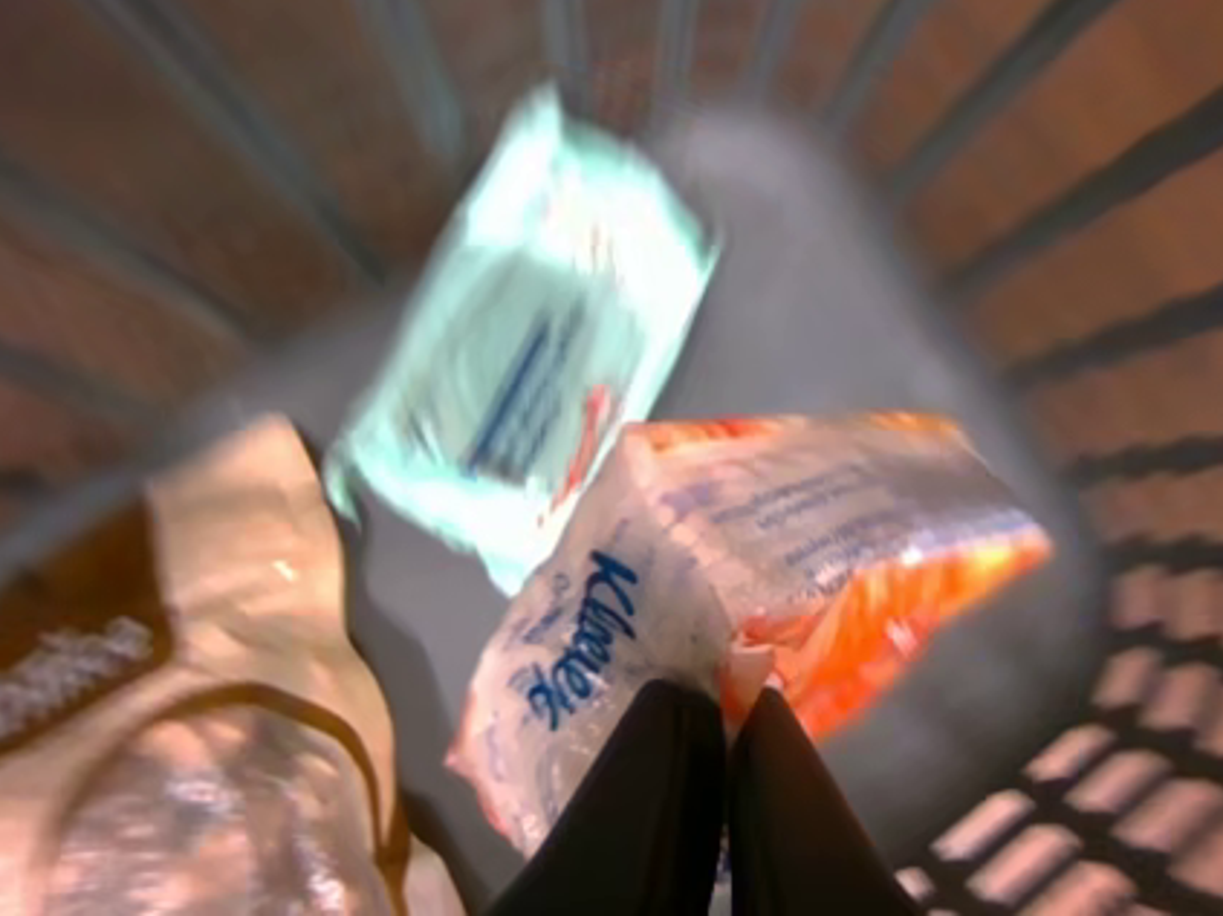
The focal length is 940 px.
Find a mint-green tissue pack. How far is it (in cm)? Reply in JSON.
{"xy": [565, 281], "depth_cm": 26.1}
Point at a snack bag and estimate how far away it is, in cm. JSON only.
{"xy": [119, 758], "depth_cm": 22.0}
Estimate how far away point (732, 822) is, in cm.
7.6
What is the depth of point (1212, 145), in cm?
18.0
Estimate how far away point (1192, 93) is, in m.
0.177
